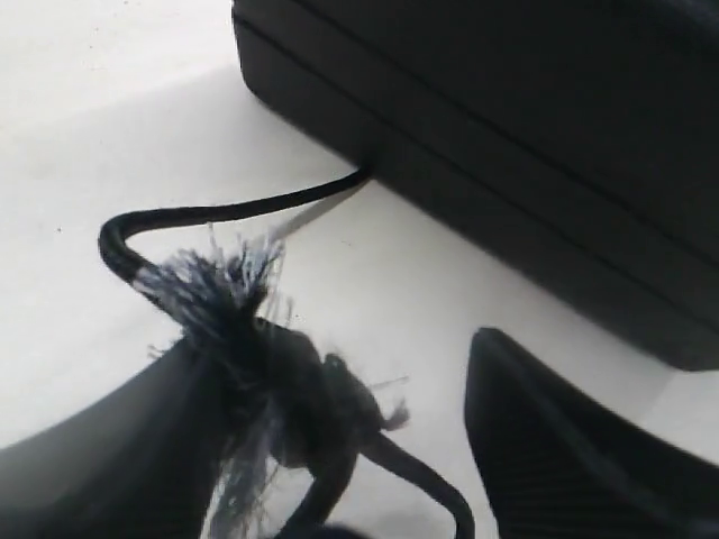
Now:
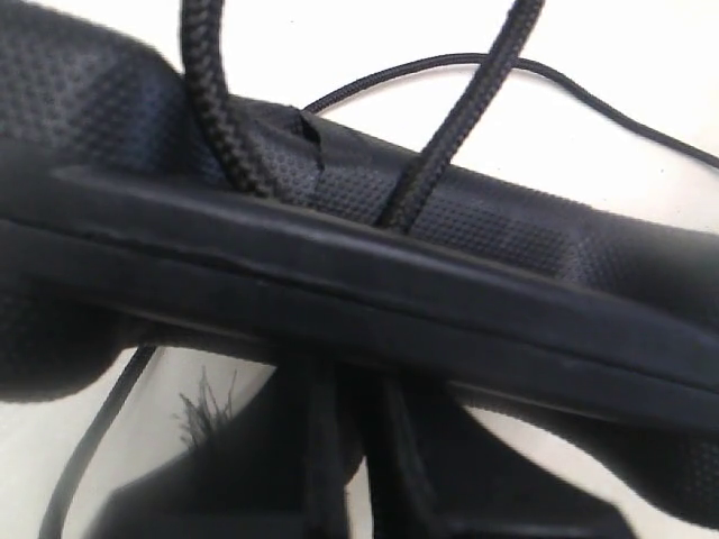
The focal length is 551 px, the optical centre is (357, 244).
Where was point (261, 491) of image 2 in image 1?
on the gripper
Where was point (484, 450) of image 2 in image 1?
on the gripper
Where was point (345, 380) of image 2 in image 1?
on the gripper
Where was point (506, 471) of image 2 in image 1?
on the gripper
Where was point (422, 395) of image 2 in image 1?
on the gripper
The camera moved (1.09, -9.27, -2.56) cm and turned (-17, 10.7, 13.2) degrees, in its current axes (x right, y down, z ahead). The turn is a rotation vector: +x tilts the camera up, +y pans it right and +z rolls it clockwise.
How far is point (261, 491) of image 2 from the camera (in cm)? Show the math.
In image 1: it moves with the camera, so can't triangulate
Depth by eye ≈ 5.8 cm
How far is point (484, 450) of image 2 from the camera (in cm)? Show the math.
In image 1: it moves with the camera, so can't triangulate
Depth by eye ≈ 7.0 cm
